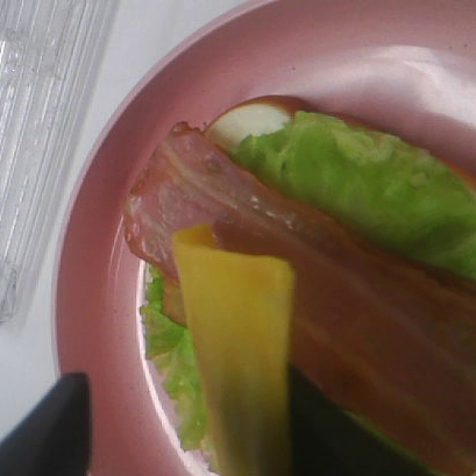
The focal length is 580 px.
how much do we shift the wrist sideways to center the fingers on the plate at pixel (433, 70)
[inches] right: 3.0
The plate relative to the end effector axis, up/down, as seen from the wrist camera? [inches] up: 2.5
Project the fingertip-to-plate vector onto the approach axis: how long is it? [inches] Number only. 2.8
